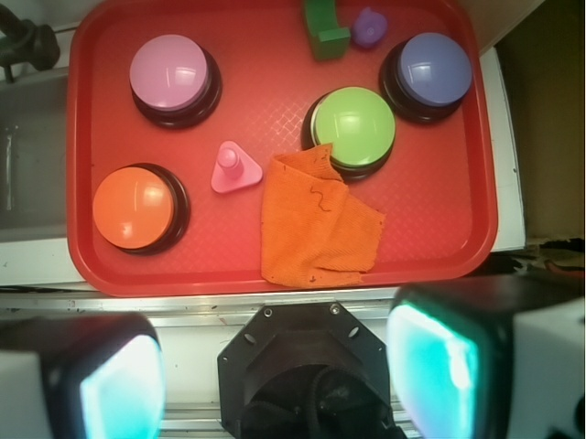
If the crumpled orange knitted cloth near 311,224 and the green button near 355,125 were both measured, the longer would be the crumpled orange knitted cloth.
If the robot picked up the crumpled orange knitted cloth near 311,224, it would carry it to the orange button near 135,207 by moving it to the left in the frame.
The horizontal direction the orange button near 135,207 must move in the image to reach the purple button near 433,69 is right.
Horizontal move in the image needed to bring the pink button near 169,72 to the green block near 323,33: right.
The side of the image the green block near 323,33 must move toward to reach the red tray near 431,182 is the right.
